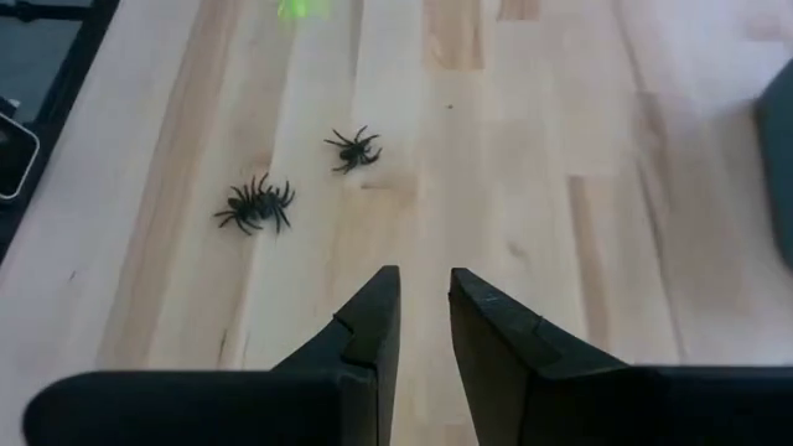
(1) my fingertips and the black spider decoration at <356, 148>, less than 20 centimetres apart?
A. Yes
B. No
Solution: A
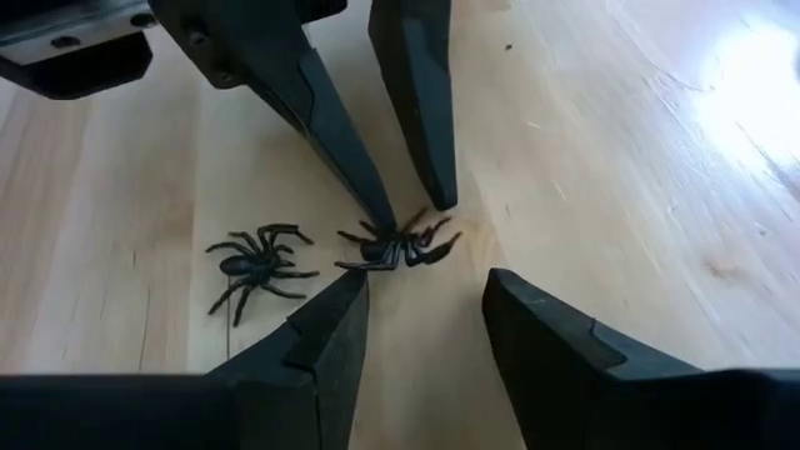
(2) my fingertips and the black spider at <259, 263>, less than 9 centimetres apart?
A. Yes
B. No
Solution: A
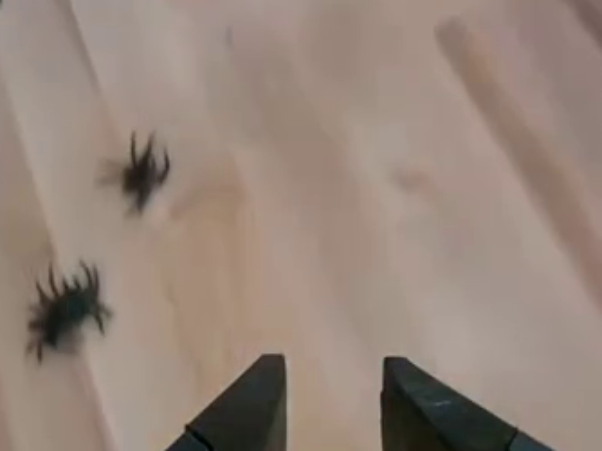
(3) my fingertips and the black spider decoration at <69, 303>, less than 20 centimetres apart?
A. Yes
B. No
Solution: A
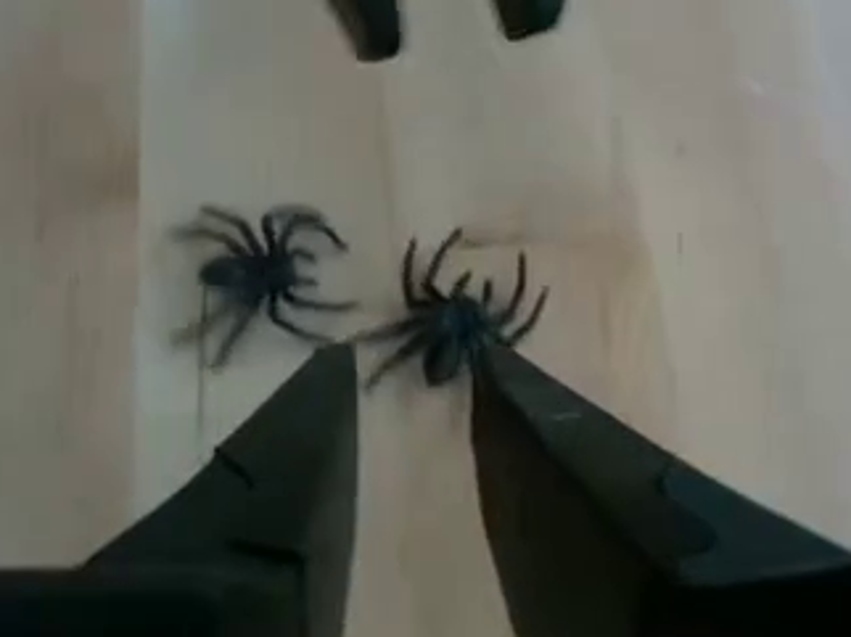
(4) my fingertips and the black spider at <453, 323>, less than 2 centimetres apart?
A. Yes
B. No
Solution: B
